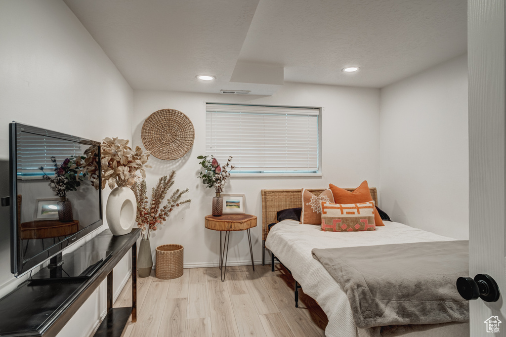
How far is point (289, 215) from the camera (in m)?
3.623
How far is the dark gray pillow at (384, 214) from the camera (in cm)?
372.5
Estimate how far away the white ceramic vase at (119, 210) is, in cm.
209.0
